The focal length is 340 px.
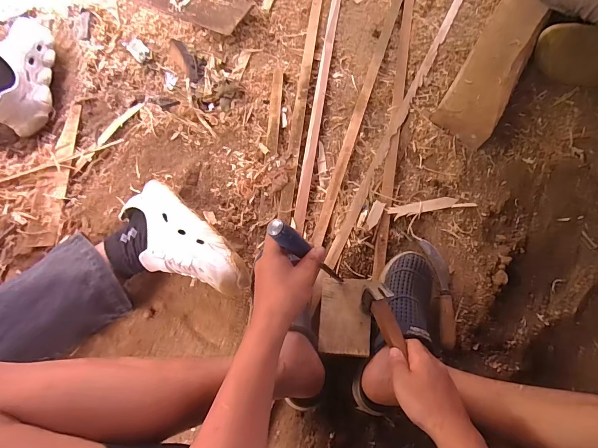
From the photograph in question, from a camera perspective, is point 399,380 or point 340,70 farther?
point 340,70

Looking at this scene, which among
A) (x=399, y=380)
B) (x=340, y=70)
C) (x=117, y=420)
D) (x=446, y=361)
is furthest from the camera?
(x=340, y=70)

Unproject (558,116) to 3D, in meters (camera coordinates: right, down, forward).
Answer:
(0.587, -0.244, 0.710)

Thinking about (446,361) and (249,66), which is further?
(249,66)

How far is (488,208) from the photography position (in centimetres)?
65.0

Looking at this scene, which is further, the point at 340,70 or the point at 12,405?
the point at 340,70

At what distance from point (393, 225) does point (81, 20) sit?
0.904 meters

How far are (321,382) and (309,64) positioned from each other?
2.209 feet

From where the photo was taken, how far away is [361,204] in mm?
656

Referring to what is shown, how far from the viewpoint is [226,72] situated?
0.783 meters

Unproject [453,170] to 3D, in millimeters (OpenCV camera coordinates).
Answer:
(330, -114, 686)

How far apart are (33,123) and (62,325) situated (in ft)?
1.503

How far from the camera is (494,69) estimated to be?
27.07 inches

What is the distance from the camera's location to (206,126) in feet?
2.453

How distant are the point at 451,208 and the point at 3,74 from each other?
38.03 inches

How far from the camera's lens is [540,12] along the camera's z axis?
0.718 m

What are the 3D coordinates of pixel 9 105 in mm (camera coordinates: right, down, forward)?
(-567, -234, 715)

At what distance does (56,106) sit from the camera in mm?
784

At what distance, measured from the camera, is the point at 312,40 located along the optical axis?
809 millimetres

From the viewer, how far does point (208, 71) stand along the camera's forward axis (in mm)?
780

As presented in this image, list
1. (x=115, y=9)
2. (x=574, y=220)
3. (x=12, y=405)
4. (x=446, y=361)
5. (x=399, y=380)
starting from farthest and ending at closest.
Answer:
(x=115, y=9) → (x=574, y=220) → (x=446, y=361) → (x=399, y=380) → (x=12, y=405)

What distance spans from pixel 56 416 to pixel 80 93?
0.724 meters

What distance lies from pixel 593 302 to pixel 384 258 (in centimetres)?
40.8
